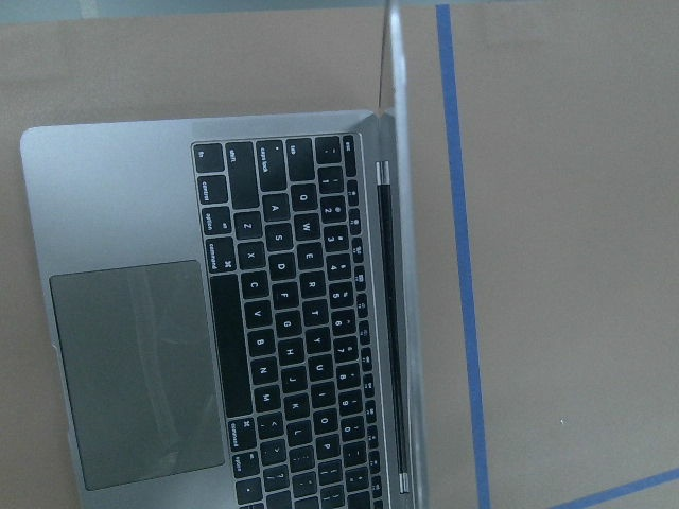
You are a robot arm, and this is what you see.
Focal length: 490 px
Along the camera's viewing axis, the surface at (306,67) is 0.323 meters out.
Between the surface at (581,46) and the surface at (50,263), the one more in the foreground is the surface at (50,263).
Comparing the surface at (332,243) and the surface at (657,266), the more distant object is the surface at (657,266).
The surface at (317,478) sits 0.344 meters from the camera.
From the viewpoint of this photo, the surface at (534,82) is 0.356 meters away.
